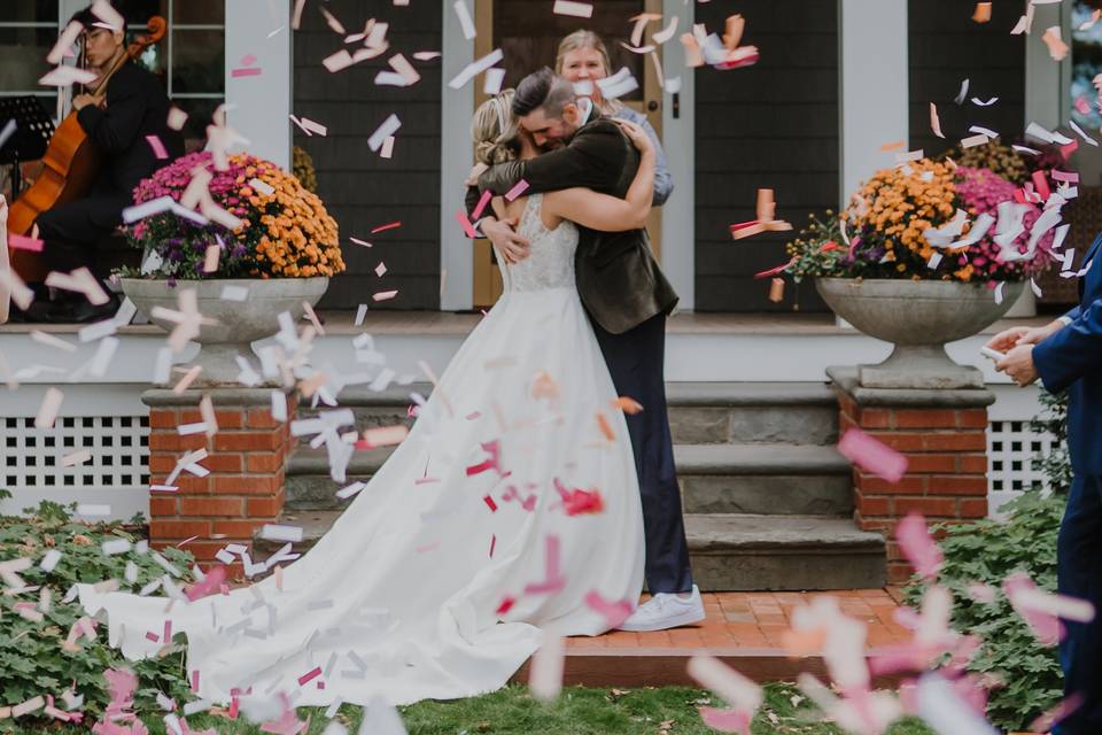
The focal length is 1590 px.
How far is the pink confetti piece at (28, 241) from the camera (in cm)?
737.9
